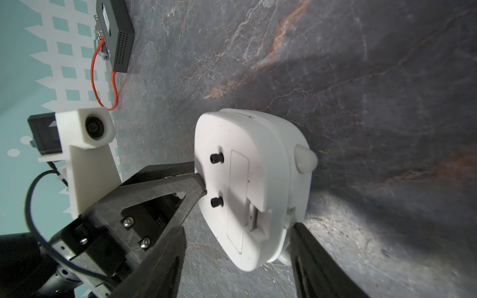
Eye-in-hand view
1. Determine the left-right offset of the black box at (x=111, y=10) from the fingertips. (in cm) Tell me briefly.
23.6 centimeters left.
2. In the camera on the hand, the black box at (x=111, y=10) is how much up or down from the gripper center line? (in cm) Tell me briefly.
Should be 15.8 centimeters up.
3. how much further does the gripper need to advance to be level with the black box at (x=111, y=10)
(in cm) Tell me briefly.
That'd be 32.2 centimeters.
